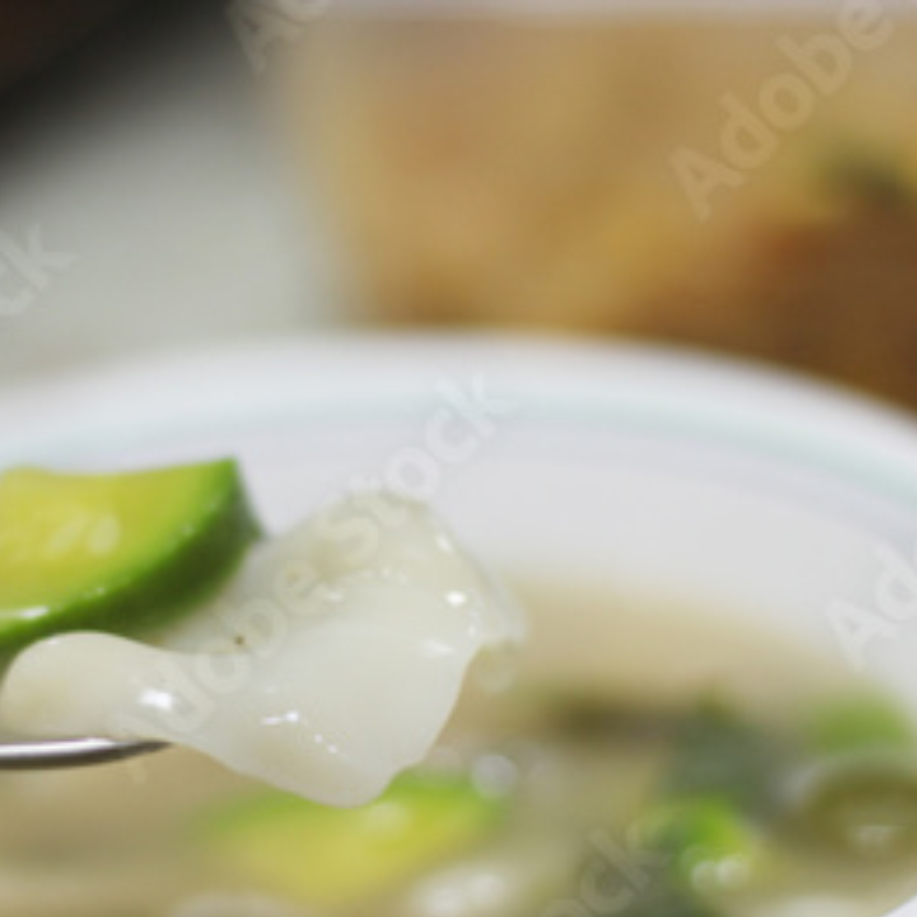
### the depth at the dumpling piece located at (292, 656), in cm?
Approximately 29.9cm.

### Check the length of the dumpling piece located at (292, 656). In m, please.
It's 0.049m long.

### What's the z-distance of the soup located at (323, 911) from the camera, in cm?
Close to 32.5cm.

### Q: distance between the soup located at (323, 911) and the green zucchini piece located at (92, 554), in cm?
4.7cm or so.

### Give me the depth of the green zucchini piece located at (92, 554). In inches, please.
The depth is 12.1in.

